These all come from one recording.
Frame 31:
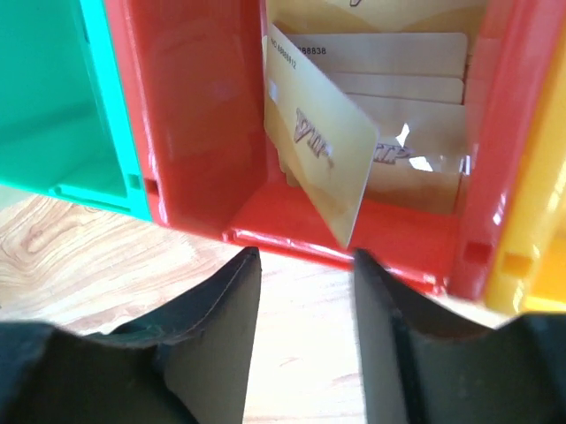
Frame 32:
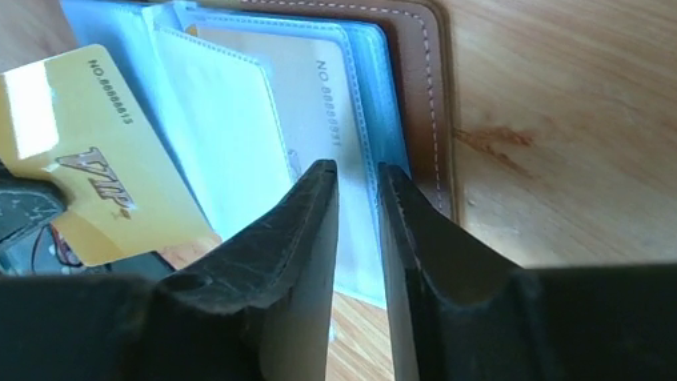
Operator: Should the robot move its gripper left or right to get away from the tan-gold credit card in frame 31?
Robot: left
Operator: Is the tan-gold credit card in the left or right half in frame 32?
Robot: left
